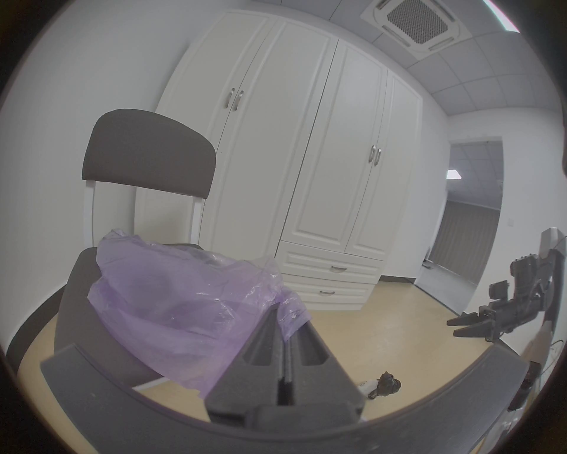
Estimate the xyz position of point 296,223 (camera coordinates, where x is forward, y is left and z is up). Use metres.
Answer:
(0.773, -0.067, 0.020)

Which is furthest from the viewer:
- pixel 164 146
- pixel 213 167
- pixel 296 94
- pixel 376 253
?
pixel 376 253

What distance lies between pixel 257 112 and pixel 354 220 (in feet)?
2.480

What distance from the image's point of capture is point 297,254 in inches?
31.98

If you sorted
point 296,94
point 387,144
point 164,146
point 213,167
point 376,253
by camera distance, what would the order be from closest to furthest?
1. point 164,146
2. point 213,167
3. point 296,94
4. point 387,144
5. point 376,253

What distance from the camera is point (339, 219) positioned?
0.810m

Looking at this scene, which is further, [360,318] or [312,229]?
[360,318]

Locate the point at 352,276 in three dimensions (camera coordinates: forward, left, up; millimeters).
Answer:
(923, -450, -320)

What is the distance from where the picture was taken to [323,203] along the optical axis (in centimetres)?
77.1

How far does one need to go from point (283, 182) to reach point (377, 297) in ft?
4.814

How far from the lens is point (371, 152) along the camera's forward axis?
0.741m

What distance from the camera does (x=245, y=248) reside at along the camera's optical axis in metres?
0.761

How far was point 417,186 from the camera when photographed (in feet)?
4.883

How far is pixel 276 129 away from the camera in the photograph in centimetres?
64.0

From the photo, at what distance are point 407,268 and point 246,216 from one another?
2368 mm

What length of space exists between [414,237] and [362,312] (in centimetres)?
142.7

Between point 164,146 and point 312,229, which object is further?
point 312,229

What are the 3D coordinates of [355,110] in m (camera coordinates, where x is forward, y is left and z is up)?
(0.666, -0.401, 0.647)

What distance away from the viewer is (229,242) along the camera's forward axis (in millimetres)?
738

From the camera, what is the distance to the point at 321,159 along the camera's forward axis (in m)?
0.711

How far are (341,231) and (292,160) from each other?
468mm

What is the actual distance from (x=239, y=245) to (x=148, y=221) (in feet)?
1.665

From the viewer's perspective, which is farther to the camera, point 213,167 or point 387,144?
point 387,144
